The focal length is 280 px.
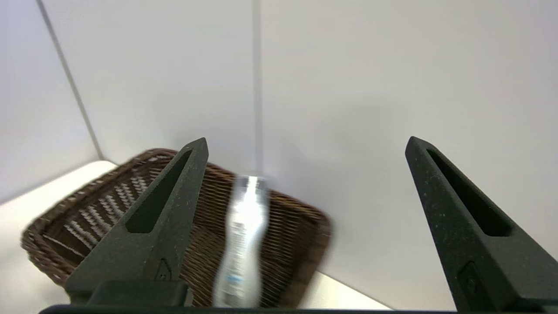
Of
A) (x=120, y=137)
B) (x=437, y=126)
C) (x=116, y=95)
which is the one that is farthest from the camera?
(x=120, y=137)

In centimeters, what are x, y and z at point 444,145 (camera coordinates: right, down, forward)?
(13.5, -1.3, 23.5)

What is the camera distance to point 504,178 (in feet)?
0.72

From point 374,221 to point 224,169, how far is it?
0.21 m

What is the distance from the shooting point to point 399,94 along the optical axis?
235mm

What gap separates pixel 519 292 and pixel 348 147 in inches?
8.80

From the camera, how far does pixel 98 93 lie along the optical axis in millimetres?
484

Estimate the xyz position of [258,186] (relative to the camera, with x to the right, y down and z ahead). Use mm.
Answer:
(-30, 33, 360)

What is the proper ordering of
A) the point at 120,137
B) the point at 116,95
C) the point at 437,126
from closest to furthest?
the point at 437,126 < the point at 116,95 < the point at 120,137

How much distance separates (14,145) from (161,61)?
0.33 meters

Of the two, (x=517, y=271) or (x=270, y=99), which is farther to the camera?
(x=270, y=99)

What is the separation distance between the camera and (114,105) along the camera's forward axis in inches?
18.79

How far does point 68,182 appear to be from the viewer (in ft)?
1.75

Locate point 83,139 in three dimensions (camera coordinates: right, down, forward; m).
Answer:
(-0.397, -0.042, 0.564)

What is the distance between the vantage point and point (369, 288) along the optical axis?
0.35 meters

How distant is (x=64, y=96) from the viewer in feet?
1.68

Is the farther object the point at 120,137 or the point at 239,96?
the point at 120,137

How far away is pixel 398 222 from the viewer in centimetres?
29.0

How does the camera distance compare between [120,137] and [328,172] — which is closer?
[328,172]

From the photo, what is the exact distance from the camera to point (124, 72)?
42.0cm

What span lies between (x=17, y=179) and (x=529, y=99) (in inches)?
27.60

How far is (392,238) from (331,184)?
86 mm

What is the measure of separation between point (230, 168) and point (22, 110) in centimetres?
37.7
